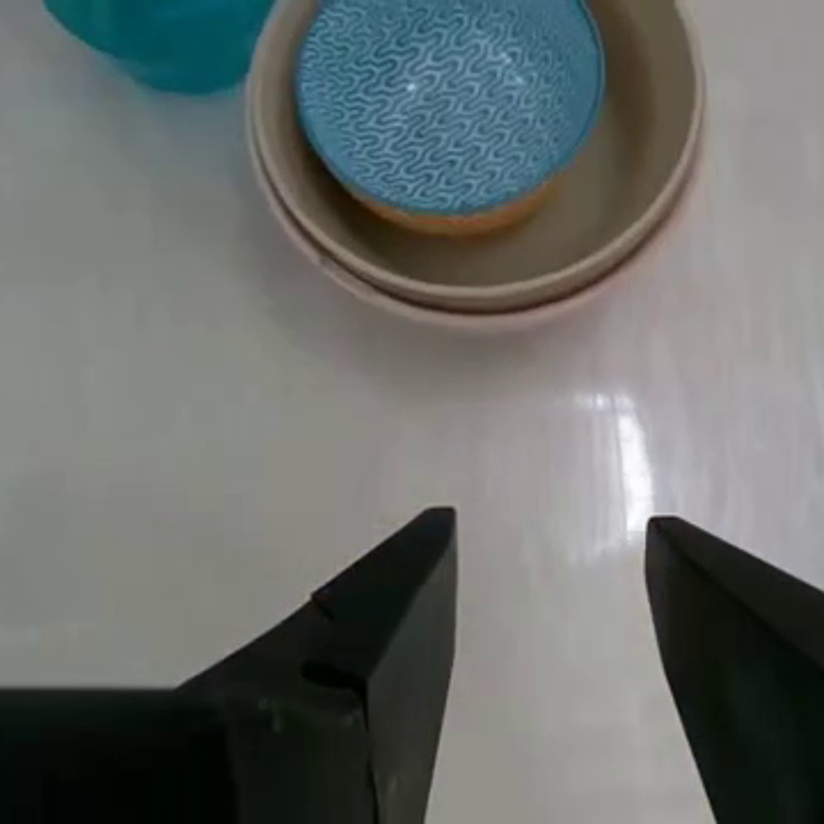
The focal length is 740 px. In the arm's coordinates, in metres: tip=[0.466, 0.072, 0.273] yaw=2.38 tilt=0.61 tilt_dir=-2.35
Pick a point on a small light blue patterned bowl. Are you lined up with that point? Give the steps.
Small light blue patterned bowl: pixel (445, 104)
Going straight down, the gripper lands at: (499, 585)
Offset right in the picture ≈ -0.025 m
Offset up in the picture ≈ 0.187 m
Picture right, in the arm's axes = (cos(yaw), sin(yaw)) = (cos(2.38), sin(2.38)) = (-0.724, 0.690)
Picture up, in the arm's axes = (-sin(yaw), cos(yaw)) = (-0.690, -0.724)
Move = offset right × picture right + offset up × picture up = -0.025 × (-0.724, 0.690) + 0.187 × (-0.690, -0.724) = (-0.111, -0.153) m
New position = tip + move = (0.466, 0.072) + (-0.111, -0.153) = (0.355, -0.081) m
Distance to move = √((-0.111)² + (-0.153)²) = 0.189 m
Lined up (within 0.02 m)? 0.189 ≥ 0.02, so no
